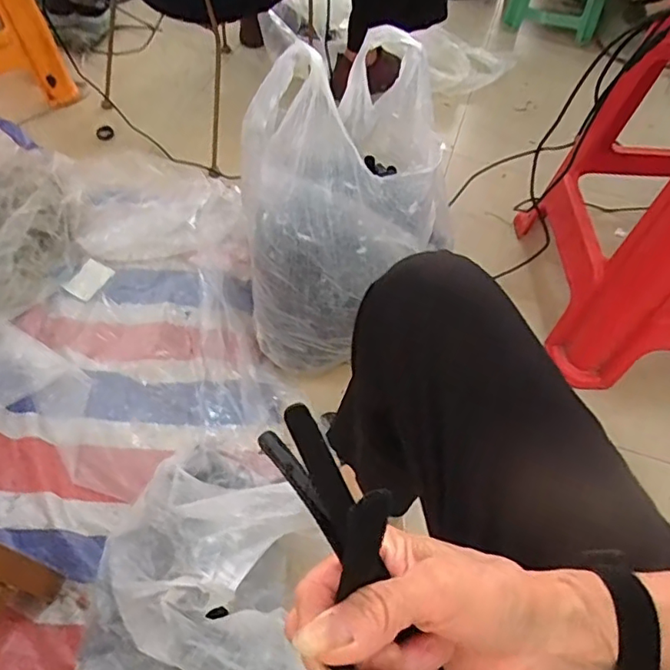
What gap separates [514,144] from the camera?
1.23 m

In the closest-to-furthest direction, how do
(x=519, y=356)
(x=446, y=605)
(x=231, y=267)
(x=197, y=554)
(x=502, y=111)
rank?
(x=446, y=605), (x=519, y=356), (x=197, y=554), (x=231, y=267), (x=502, y=111)

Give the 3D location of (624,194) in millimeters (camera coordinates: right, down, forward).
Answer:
(578, -280, 1109)

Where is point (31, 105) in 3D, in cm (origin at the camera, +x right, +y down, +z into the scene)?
(-65.2, -49.2, 119.1)

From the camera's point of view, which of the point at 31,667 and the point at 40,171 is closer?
the point at 31,667

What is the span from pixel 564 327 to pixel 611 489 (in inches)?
22.64

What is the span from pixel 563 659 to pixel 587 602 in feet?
0.09

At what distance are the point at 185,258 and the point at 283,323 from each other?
284mm

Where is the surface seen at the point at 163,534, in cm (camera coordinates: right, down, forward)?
(-19.0, 22.1, 61.5)

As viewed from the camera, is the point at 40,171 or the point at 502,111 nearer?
the point at 40,171

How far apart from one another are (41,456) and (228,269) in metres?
0.40

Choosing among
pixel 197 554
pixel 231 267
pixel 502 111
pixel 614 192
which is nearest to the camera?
pixel 197 554

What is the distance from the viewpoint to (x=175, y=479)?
702 mm

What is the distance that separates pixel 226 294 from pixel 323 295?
0.729 ft

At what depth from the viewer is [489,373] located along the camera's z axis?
0.40m

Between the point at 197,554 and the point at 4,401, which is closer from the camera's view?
the point at 197,554

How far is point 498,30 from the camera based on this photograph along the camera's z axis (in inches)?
59.14

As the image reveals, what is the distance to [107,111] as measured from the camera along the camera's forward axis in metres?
1.18

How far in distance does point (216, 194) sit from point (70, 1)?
0.77 meters

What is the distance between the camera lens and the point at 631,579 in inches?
10.60

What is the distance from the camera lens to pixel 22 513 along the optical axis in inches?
28.41

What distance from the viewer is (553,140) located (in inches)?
39.25

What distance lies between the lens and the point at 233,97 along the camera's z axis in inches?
53.40
